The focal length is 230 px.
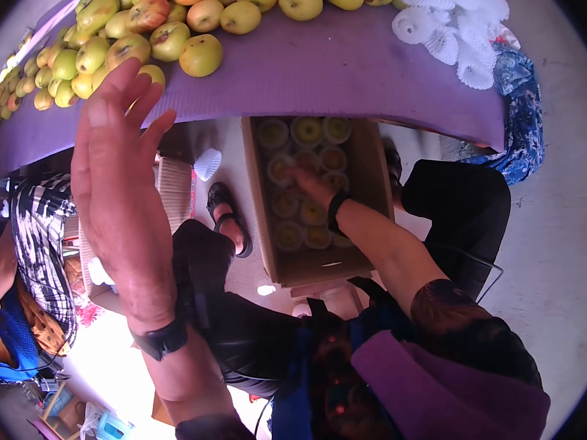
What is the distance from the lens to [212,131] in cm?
66.8

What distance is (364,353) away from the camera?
171mm

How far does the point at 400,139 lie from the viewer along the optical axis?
723mm

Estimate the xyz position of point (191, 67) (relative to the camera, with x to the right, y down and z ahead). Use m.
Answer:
(-0.127, -0.193, 0.215)

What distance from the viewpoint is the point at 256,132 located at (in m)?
0.558

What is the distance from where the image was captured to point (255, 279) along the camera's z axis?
0.710 m

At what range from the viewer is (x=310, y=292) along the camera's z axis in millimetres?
701

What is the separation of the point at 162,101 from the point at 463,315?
0.435 metres

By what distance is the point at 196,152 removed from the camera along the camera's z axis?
0.666m

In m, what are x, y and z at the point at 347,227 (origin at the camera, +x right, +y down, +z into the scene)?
(0.096, 0.013, 0.394)

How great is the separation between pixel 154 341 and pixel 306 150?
1.869 feet

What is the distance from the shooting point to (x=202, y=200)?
0.670 m

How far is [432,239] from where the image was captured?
1.185 ft

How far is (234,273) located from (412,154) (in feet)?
2.472

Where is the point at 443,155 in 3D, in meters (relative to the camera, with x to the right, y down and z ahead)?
(0.596, -0.250, 0.719)

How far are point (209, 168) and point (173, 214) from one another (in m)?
0.228
